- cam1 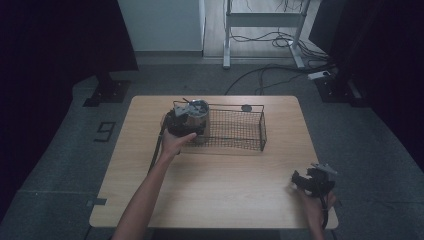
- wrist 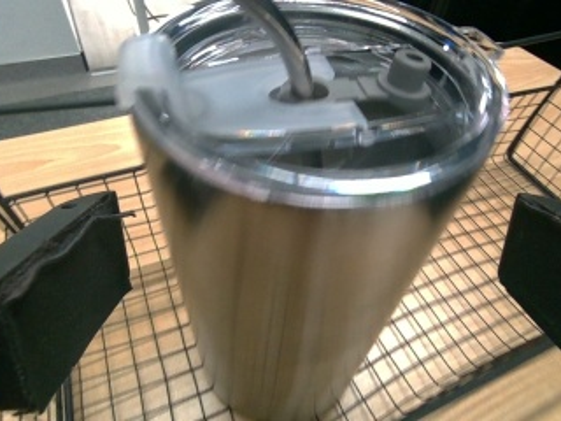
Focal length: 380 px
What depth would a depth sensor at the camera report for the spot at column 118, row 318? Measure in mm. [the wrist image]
226

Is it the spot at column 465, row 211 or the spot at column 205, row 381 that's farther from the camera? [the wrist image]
spot at column 465, row 211

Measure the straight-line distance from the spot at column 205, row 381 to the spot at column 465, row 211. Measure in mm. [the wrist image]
226

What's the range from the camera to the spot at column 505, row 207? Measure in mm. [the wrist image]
301

